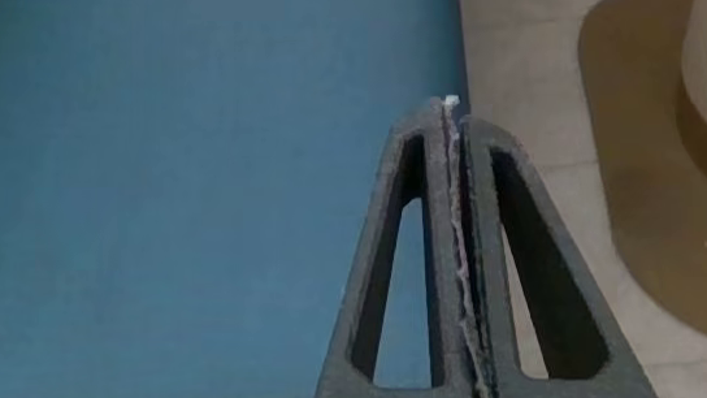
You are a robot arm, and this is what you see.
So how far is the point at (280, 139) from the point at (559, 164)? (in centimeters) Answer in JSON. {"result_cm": 62.4}
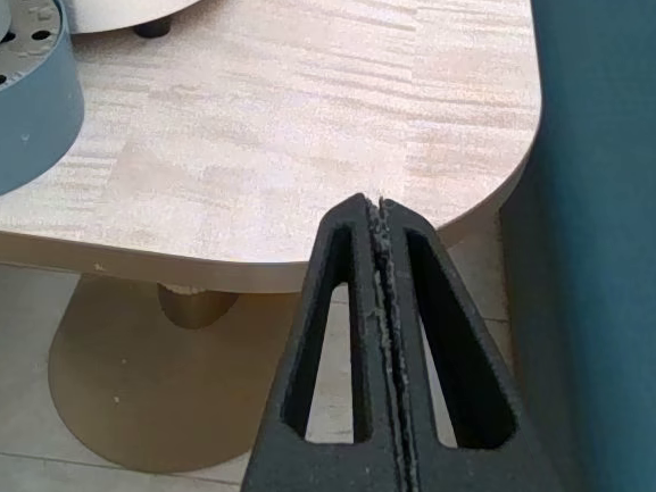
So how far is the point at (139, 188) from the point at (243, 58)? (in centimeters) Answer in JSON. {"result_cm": 11.2}
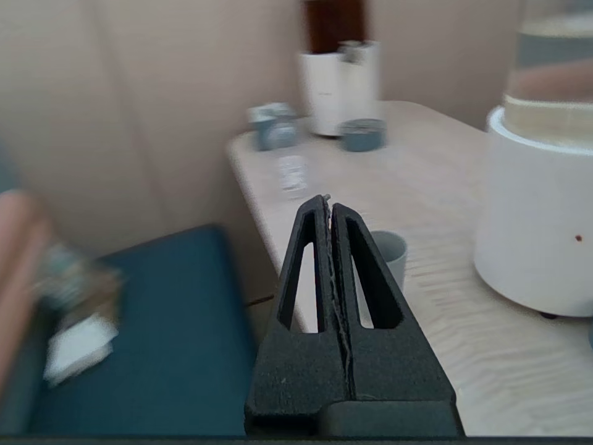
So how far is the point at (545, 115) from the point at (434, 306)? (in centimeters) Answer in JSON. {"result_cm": 29.1}
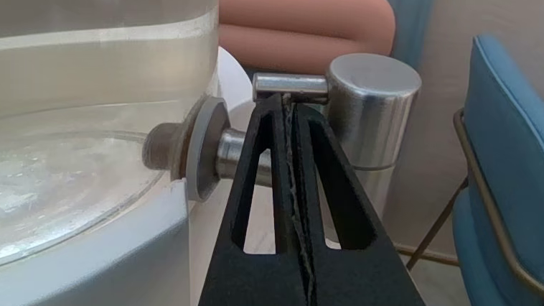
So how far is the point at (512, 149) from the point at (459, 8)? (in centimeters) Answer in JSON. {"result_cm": 45.4}
